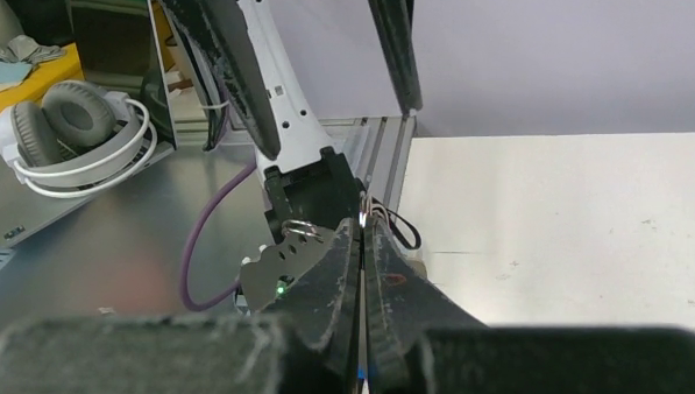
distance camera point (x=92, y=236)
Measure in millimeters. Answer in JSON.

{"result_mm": 625}

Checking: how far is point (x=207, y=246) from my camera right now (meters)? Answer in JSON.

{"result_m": 0.579}

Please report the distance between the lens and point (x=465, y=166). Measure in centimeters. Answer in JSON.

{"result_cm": 60.5}

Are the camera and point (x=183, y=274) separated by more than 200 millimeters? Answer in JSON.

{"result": true}

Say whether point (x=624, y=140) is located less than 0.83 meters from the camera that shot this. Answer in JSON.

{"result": true}

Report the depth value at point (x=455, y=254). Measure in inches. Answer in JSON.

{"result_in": 19.7}

